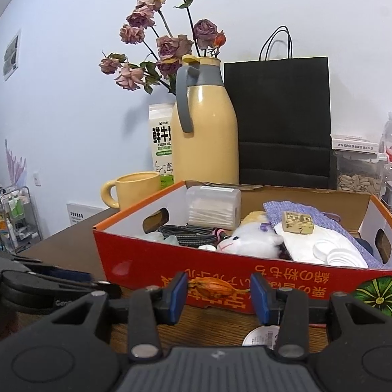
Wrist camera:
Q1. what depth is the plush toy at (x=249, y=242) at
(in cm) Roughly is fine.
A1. around 23 centimetres

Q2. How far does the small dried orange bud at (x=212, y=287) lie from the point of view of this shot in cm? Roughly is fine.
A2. around 15 centimetres

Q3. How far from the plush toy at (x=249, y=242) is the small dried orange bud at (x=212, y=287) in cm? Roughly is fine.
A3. around 9 centimetres

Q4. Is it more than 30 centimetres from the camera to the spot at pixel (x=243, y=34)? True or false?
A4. true

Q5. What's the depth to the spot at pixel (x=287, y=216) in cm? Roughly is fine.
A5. around 24 centimetres

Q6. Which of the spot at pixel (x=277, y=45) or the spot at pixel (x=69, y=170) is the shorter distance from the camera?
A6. the spot at pixel (x=277, y=45)

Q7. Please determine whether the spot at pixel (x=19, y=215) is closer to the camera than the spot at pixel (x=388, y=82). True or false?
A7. false

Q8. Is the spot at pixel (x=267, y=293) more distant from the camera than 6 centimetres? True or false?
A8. true

